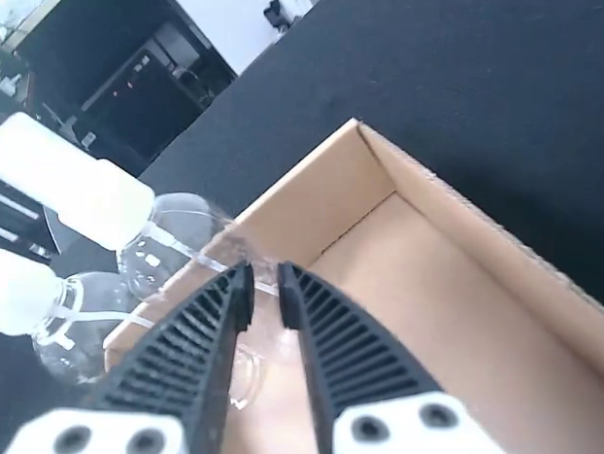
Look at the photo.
Input: How far off is the spot at pixel (353, 261) from whoever took this picture? No need to be exact. Tell me briefly.
Output: About 21 centimeters from the camera.
Input: How far off is the spot at pixel (532, 17) from whoever took this picture? No need to be exact. Tell me briefly.
Output: About 22 centimeters from the camera.
Input: How far off is the spot at pixel (256, 440) from whoever took this picture? No need to be exact. Tell me briefly.
Output: About 19 centimeters from the camera.
Input: How far off is the spot at pixel (101, 120) from whoever took this picture? No need to be exact. Tell me briefly.
Output: About 112 centimeters from the camera.
Input: How far off is the spot at pixel (565, 296) from whoever took this picture? No need to be exact. Tell me briefly.
Output: About 12 centimeters from the camera.
Input: How far off is the spot at pixel (226, 129) from whoever took this picture? No need to be exact. Tell me briefly.
Output: About 32 centimeters from the camera.
Input: Now find how far the spot at pixel (256, 440) is from the spot at pixel (12, 345). No need to be exact. Tell me briefly.
Output: Just about 26 centimeters.
